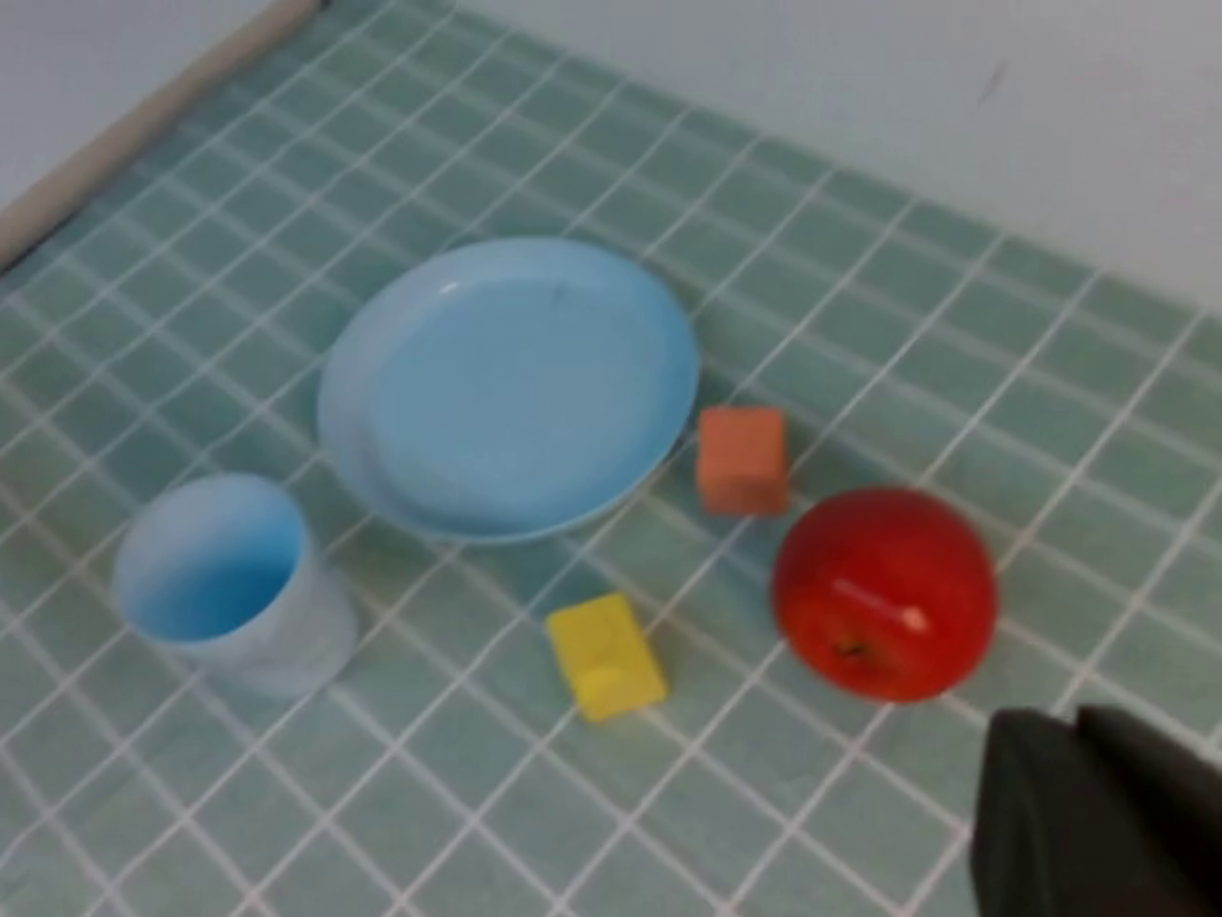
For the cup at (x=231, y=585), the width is 10.1 cm.
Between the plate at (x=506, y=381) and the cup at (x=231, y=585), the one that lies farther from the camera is the plate.
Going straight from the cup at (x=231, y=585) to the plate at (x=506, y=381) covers 16.4 cm.
